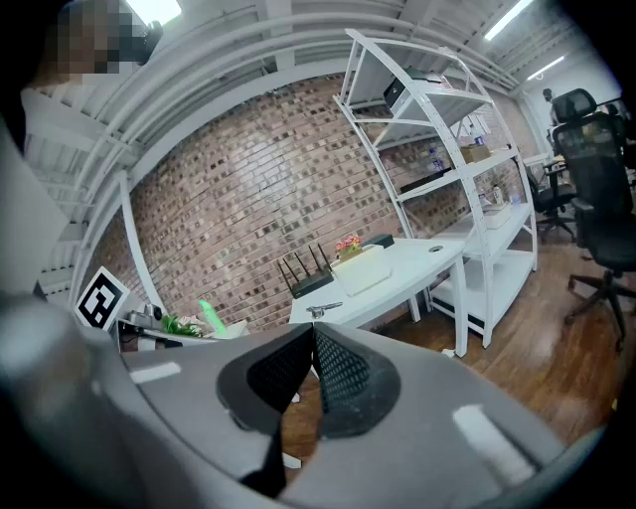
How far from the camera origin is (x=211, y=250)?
1.010 meters

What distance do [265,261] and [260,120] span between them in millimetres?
1107

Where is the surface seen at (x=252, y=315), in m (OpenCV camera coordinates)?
(-0.488, 0.509, 1.070)

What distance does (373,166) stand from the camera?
0.992m

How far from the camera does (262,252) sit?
3.369ft

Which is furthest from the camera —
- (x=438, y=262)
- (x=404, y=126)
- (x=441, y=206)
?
(x=441, y=206)

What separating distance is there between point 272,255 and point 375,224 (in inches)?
30.22

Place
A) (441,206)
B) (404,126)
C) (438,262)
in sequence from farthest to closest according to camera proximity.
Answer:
(441,206), (404,126), (438,262)

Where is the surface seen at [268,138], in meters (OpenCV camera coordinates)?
(-0.347, -0.836, 0.942)

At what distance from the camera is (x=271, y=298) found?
1.062 metres

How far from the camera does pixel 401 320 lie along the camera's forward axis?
1.118 meters

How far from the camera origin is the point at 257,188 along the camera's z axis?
98.1 cm

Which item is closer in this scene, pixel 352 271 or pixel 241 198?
pixel 352 271

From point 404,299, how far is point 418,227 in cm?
84.2

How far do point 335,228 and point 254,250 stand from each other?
58.9 cm

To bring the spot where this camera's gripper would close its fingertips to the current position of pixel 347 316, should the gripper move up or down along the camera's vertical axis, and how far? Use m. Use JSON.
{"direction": "down", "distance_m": 0.163}

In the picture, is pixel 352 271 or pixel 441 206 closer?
pixel 352 271

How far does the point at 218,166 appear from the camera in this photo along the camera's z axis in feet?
3.104

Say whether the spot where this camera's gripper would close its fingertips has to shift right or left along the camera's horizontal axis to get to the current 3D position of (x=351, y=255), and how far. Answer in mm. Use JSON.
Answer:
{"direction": "right", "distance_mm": 162}

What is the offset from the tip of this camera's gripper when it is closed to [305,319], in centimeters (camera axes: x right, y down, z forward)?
(-3.1, 21.7, 44.8)

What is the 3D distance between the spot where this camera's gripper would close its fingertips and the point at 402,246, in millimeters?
843

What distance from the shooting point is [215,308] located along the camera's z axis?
3.461 ft

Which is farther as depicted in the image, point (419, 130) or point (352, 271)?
point (419, 130)

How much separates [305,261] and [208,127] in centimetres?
141.5

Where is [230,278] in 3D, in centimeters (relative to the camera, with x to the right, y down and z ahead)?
(-64.5, 21.4, 103.6)

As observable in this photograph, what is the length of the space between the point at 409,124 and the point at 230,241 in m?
1.464

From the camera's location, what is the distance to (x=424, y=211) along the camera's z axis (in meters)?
1.035
